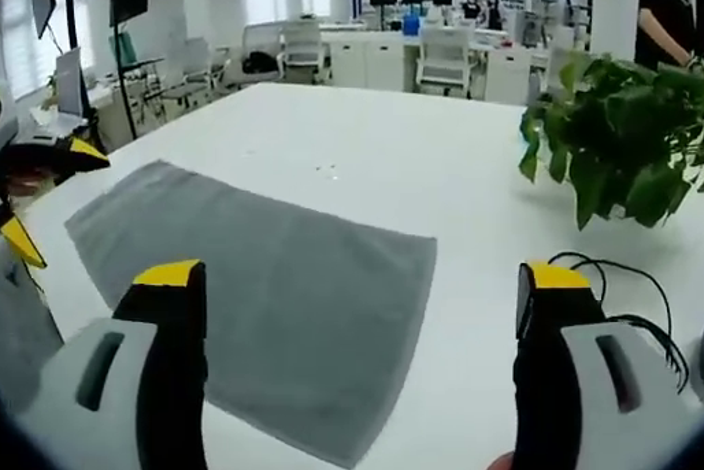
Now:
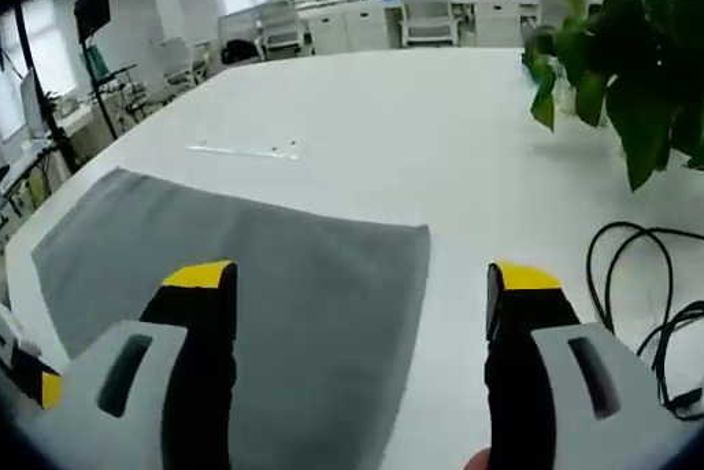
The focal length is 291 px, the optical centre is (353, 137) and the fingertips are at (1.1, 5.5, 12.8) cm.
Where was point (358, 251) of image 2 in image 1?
[385, 252]
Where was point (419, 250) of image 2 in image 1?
[429, 257]
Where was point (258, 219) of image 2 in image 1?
[301, 221]
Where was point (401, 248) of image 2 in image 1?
[416, 253]
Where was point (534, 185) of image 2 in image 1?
[513, 221]
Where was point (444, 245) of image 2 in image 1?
[444, 257]
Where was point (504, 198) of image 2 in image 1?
[489, 227]
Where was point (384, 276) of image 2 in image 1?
[403, 270]
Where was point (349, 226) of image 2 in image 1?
[379, 235]
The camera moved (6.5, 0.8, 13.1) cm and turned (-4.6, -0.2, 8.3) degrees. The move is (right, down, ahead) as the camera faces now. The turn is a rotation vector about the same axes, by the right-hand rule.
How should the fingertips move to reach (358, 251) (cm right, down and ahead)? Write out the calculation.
Match in image 1: (385, 252)
Lens distortion: too large to triangulate
Depth ≈ 27.4 cm
Right of the camera ≈ 0.5 cm
Down from the camera ≈ 11.4 cm
From the fingertips = (right, down, depth) − fingertips = (0.5, 11.4, 27.4) − (1.1, 5.5, 12.8) = (-0.6, 5.9, 14.6) cm
Between the fingers? no
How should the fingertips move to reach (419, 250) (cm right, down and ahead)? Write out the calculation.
Match in image 1: (429, 257)
Lens distortion: too large to triangulate
Depth ≈ 26.1 cm
Right of the camera ≈ 6.4 cm
Down from the camera ≈ 10.9 cm
From the fingertips = (right, down, depth) − fingertips = (6.4, 10.9, 26.1) − (1.1, 5.5, 12.8) = (5.3, 5.4, 13.3) cm
Between the fingers? no
